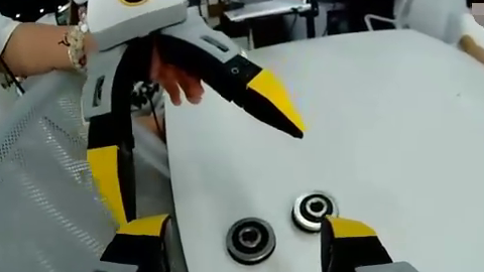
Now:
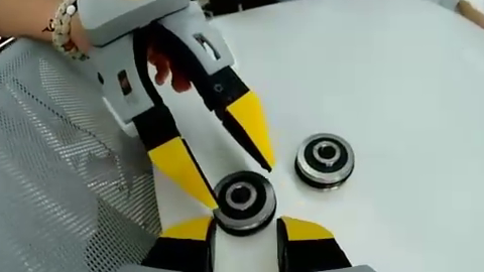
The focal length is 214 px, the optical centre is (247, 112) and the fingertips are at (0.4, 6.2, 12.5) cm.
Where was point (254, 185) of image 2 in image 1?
[260, 230]
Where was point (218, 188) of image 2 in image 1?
[232, 230]
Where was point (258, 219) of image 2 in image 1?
[262, 254]
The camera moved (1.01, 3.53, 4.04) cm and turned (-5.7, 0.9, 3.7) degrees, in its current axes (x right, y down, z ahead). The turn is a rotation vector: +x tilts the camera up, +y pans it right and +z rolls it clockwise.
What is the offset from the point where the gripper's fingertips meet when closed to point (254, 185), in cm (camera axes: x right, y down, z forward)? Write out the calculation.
Match in image 1: (260, 230)
Lens distortion: too large to triangulate
Depth by eye ≈ 13.2 cm
Right of the camera ≈ 0.5 cm
Down from the camera ≈ 4.7 cm
From the fingertips = (right, down, depth) - fingertips = (0.5, 4.7, 13.2) - (0.4, 6.2, 12.5) = (0.1, -1.5, 0.7) cm
Between the fingers? maybe
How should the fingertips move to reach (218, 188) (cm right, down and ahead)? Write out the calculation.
Match in image 1: (232, 230)
Lens distortion: large, but it has little effect on this depth
With the camera's turn undone = (232, 230) rotated by (5.7, -0.9, -3.7) degrees = (236, 204)
Shift in x = 236 - 218 = 18 px
Pixels from centre = 236 - 247 = -11 px
Depth = (focal length · move right - pixels from centre · move ahead) / shift = (214 · 1.01 - (-11) · 4.04) / 18 = (216.14 - (-44.44)) / 18 = 260.58 / 18 = 14.5 cm
Right of the camera ≈ -2.0 cm
Down from the camera ≈ 5.4 cm
From the fingertips = (right, down, depth) - fingertips = (-2.0, 5.4, 14.5) - (0.4, 6.2, 12.5) = (-2.4, -0.8, 2.0) cm
Between the fingers? no
